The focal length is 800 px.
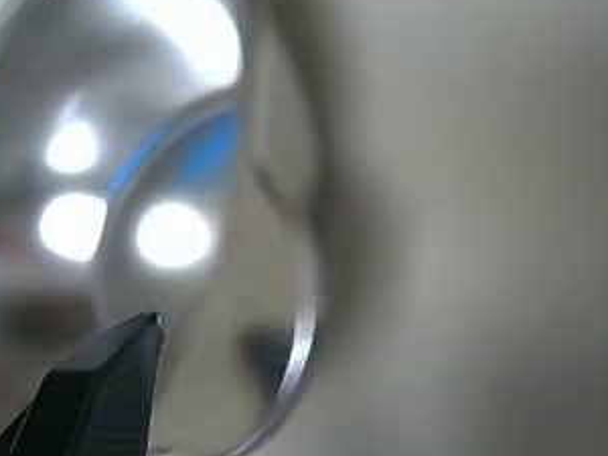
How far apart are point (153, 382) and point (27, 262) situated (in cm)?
11.1

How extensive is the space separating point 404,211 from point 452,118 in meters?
0.019

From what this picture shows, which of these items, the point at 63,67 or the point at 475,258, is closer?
the point at 475,258

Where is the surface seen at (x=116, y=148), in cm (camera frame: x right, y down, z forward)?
(-4.5, -1.9, 19.4)

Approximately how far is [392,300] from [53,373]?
73 millimetres

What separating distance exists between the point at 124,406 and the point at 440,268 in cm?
6.7

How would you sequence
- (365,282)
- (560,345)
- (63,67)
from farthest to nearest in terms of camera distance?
(63,67)
(365,282)
(560,345)

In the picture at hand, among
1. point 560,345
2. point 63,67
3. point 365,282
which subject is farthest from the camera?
point 63,67

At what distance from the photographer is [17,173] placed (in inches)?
8.00

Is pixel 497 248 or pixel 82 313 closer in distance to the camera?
pixel 497 248

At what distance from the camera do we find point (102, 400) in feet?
0.279

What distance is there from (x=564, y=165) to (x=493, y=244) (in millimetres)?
17

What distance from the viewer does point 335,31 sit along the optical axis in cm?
16.7

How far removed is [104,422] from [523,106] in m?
0.086

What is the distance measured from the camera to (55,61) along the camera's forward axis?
0.627ft

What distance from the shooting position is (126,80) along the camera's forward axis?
0.187 m

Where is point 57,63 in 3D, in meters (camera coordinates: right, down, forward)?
(-0.058, -0.038, 0.191)

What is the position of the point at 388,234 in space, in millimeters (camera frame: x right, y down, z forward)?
(16, 1, 148)

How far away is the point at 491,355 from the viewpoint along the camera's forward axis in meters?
0.131

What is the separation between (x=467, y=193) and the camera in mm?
137

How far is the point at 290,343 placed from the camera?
14.6 cm

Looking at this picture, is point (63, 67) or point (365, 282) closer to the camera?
point (365, 282)

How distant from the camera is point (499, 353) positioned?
0.425ft
